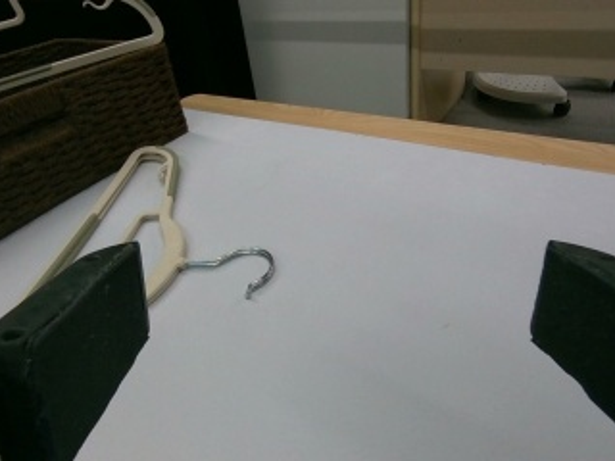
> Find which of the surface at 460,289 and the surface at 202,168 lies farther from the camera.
I'd go with the surface at 202,168.
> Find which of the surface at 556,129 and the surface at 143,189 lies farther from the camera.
I'd go with the surface at 556,129.
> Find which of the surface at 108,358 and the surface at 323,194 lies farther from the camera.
I'd go with the surface at 323,194.
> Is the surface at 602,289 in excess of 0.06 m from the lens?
Yes.
